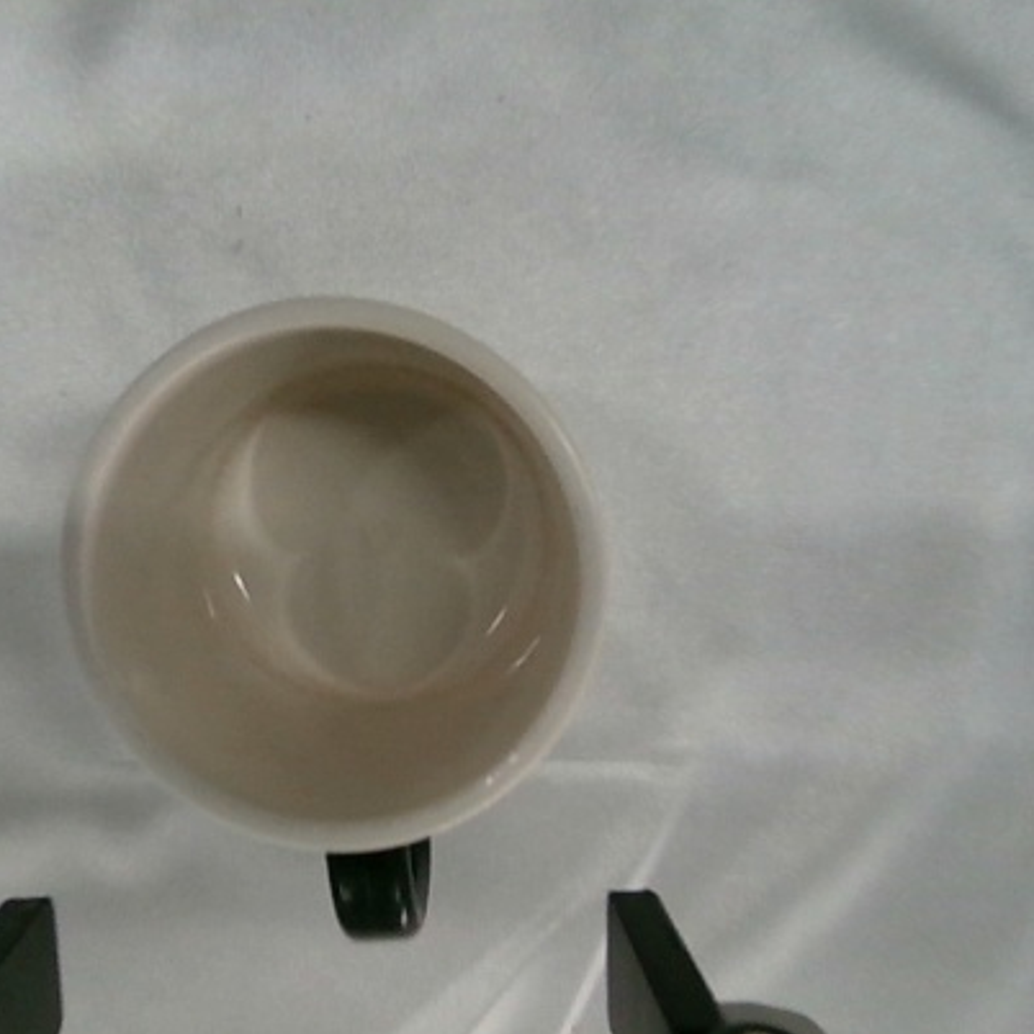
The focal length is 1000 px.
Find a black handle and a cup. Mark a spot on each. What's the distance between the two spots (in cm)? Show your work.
Black handle: pixel (381, 888), depth ≈ 22.9 cm
Cup: pixel (335, 536), depth ≈ 24.4 cm
Difference in the image plane ≈ 8.2 cm
Depth difference = 24.4 - 22.9 = 1.5 cm
Distance = sqrt(difference in the image plane^2 + depth difference^2) = sqrt(8.2^2 + 1.5^2) = 8.3 cm
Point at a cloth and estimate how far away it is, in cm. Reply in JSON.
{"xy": [834, 219], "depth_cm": 23.2}
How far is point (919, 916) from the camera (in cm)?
24.5
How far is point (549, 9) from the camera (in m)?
0.233
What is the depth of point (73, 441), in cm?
25.4
